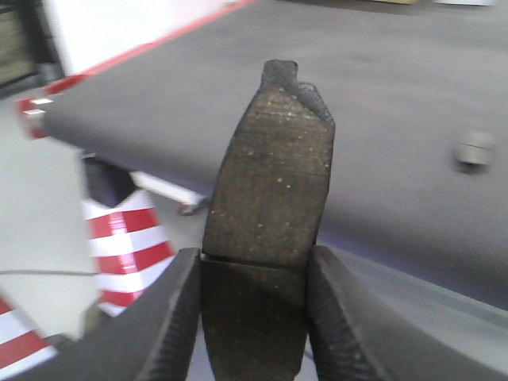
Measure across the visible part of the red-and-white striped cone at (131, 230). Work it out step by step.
Physical size ≈ 16.8 cm
Edge pixels: (90, 237), (161, 226)
Size in pixels = √((161 − 90)² + (237 − 226)²) = 72 px
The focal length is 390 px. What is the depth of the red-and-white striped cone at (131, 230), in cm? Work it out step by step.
Distance from the camera = focal length × physical size ÷ size in pixels = 390 × 16.8 ÷ 72 = 91.0 cm
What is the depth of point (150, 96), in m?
0.780
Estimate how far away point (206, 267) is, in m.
0.117
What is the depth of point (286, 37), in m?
0.978
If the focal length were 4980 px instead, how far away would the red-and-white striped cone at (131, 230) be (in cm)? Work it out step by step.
Distance from the camera = focal length × physical size ÷ size in pixels = 4980 × 16.8 ÷ 72 = 1162.0 cm
